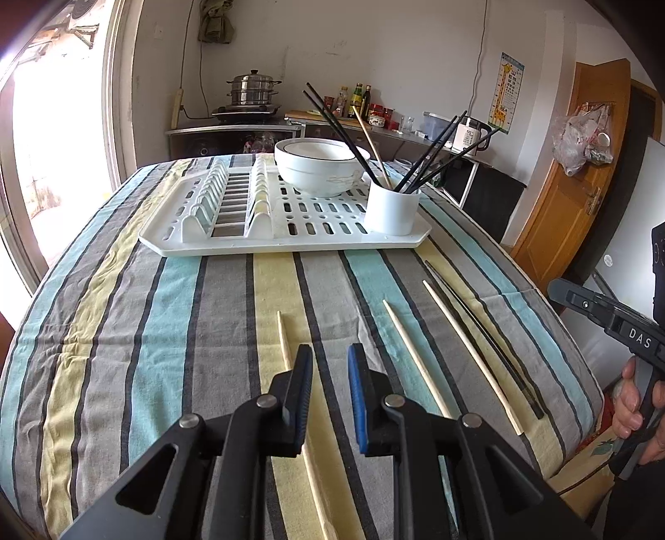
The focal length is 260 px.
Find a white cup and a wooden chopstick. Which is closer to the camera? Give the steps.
White cup: pixel (393, 210), depth ≈ 30.1 cm
Wooden chopstick: pixel (285, 339), depth ≈ 19.7 cm
Compare the depths: 19.7 < 30.1
Closer to the camera: wooden chopstick
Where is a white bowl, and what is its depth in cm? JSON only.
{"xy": [318, 164], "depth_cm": 32.2}
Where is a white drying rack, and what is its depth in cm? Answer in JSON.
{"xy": [266, 241], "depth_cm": 27.7}
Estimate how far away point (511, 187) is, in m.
1.489
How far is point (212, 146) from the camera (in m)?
1.183
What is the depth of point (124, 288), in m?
0.205
